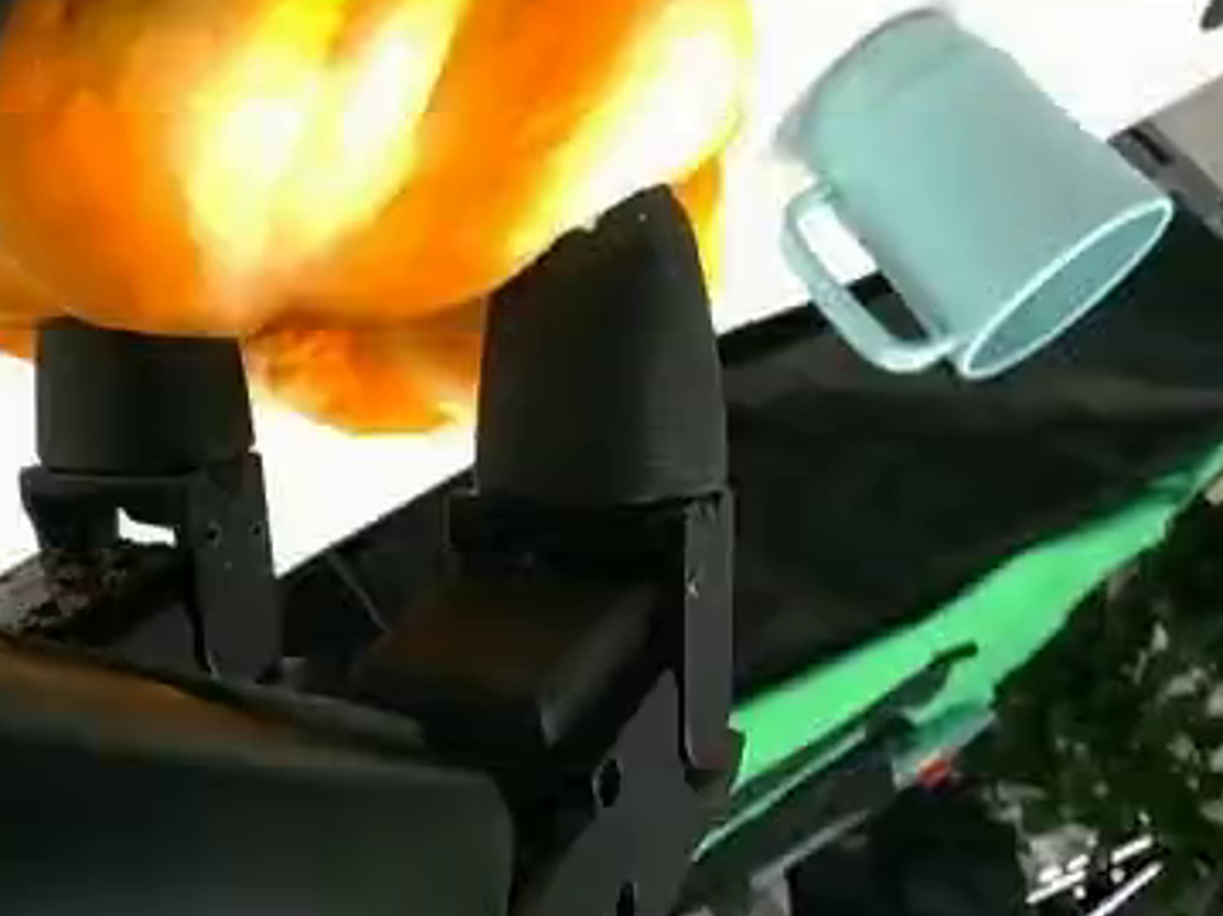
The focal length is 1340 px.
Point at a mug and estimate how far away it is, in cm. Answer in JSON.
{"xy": [993, 209], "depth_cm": 38.0}
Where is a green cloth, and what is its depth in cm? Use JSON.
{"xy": [781, 713], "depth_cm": 81.6}
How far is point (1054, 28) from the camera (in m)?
0.475
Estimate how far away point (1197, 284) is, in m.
0.911
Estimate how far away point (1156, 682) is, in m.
3.763
